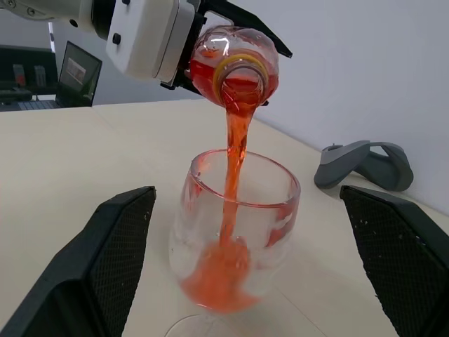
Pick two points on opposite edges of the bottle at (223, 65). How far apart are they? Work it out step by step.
Real span ≈ 5.0 cm
Opposite edges: (190, 64), (277, 68)
Span in the image = sqrt((277 - 190)^2 + (68 - 64)^2) = 87 px
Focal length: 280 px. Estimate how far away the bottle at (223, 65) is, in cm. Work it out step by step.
Depth = focal length * real span / span in the image = 280 * 5.0 / 87 = 16.1 cm
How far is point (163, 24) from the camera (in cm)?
14.2
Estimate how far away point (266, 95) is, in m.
0.160
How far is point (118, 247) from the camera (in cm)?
7.0
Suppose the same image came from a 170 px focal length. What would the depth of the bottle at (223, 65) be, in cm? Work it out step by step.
Depth = focal length * real span / span in the image = 170 * 5.0 / 87 = 9.8 cm
